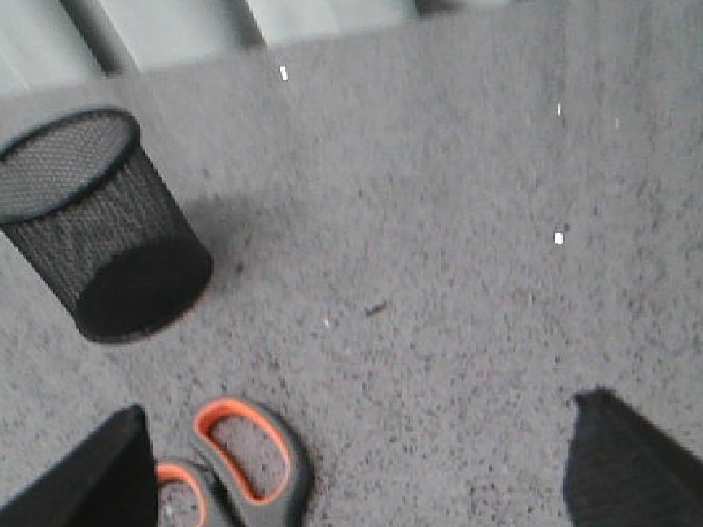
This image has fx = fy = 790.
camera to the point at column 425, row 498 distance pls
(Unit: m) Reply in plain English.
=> Depth: 0.307 m.
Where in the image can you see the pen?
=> This photo doesn't show any pen.
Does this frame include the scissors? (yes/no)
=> yes
